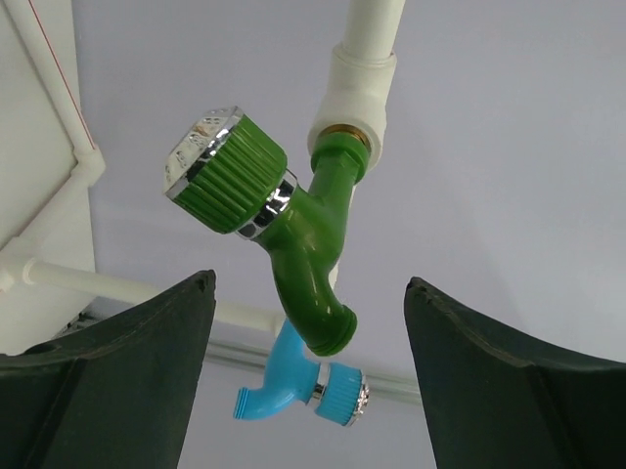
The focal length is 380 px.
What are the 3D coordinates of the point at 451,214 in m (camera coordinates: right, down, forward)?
(0.202, -0.029, 0.564)

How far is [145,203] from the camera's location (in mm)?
608

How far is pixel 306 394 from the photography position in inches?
9.72

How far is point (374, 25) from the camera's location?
176 mm

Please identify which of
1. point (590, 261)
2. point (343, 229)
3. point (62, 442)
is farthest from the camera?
point (590, 261)

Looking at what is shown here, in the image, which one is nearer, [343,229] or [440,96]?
[343,229]

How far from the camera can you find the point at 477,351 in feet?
0.26

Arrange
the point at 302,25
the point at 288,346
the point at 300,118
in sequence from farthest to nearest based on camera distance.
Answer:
the point at 300,118, the point at 302,25, the point at 288,346

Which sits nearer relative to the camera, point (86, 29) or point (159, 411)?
point (159, 411)

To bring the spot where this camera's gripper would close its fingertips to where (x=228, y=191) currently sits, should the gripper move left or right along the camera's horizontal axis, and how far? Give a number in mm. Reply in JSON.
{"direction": "left", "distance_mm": 24}

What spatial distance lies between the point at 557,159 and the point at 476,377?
544mm

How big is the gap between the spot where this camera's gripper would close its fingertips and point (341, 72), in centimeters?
10.7

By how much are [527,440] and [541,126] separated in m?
0.54

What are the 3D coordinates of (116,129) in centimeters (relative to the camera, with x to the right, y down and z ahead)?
(-29.1, -15.4, 56.0)

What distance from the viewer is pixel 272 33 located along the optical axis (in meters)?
0.49

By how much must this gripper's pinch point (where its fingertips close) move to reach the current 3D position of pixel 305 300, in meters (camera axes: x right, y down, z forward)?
(0.000, 0.005, -0.017)

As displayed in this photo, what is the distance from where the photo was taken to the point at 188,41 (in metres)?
0.50

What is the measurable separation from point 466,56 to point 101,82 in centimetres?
49.3

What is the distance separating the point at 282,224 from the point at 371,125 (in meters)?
0.08

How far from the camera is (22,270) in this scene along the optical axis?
0.44m

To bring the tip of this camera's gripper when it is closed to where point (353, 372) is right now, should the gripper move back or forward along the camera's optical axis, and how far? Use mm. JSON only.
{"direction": "forward", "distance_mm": 112}

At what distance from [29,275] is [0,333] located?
11.8 cm

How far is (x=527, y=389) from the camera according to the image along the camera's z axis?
6.1 cm

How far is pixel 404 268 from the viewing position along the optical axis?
24.01 inches

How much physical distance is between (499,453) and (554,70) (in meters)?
0.54

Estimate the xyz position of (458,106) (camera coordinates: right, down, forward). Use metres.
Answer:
(0.190, -0.168, 0.502)

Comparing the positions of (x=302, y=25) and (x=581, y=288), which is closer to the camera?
(x=302, y=25)
